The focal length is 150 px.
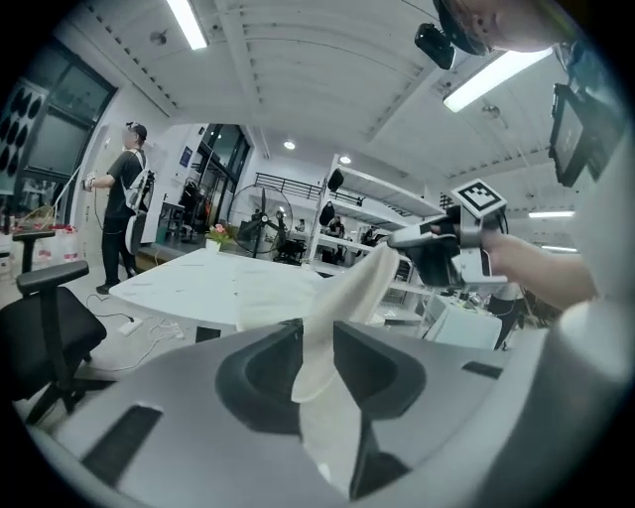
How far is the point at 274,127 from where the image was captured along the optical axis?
1974 mm

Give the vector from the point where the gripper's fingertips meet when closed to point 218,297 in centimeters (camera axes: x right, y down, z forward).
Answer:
(-24.3, 5.9, 20.4)

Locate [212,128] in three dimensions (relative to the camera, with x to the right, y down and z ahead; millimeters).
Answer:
(-3146, -3699, 3232)

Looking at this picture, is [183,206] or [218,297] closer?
[218,297]

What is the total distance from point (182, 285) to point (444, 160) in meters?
3.528

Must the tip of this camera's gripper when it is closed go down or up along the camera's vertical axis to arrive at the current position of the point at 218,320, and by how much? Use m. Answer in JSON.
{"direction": "down", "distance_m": 0.075}

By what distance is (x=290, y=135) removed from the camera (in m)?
5.356

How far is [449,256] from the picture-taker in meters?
0.181

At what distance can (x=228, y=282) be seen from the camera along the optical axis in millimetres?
424

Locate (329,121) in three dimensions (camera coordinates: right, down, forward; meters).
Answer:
(0.214, -2.095, 1.989)

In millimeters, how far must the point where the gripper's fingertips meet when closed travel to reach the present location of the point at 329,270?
1627

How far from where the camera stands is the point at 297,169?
23.848ft

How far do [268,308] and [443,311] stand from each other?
154.2cm

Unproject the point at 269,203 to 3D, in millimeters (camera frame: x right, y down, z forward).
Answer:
(-548, -538, 1653)

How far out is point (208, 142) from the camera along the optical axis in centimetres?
338.2

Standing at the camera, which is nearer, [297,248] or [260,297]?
[260,297]

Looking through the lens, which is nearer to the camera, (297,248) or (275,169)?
(297,248)

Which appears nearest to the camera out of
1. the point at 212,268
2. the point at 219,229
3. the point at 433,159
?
the point at 212,268

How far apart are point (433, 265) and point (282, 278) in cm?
55.7

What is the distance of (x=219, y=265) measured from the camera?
22.24 inches

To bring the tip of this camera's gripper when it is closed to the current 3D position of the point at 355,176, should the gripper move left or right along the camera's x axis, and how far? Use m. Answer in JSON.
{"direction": "right", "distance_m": 0.471}

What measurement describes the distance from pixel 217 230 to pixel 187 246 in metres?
2.722

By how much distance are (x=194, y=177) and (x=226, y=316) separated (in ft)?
16.589

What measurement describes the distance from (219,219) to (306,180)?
4.617 m

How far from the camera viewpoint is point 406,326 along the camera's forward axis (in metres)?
1.963

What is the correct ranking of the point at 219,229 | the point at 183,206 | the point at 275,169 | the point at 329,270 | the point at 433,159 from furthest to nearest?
the point at 275,169, the point at 183,206, the point at 433,159, the point at 329,270, the point at 219,229

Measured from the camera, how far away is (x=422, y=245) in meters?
0.201
